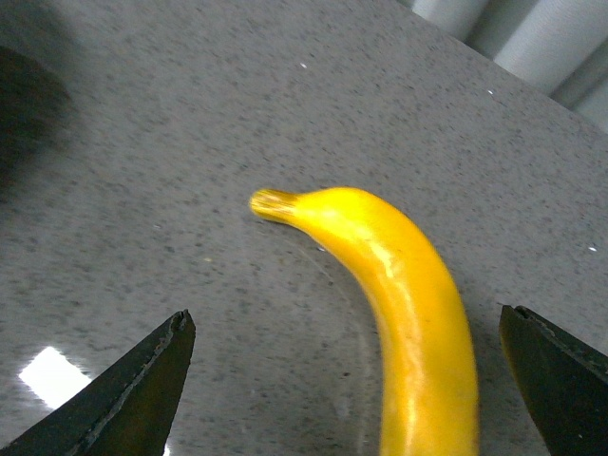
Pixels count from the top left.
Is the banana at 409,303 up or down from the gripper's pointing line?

Down.

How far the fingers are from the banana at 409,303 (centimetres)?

6.9 centimetres.

